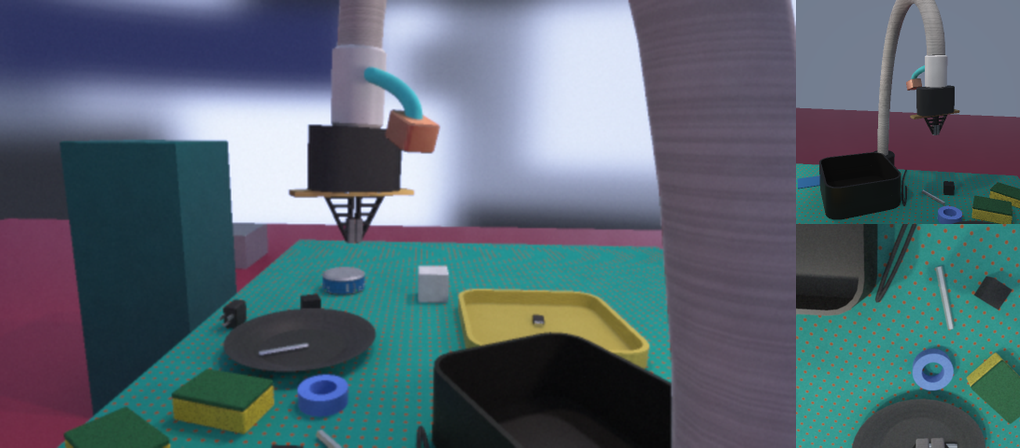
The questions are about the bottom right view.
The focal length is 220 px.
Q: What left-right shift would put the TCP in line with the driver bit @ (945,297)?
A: right: 2.5 cm
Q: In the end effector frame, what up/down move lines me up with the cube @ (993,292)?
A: up: 6.2 cm
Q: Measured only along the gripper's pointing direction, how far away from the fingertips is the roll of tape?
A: 19.0 cm
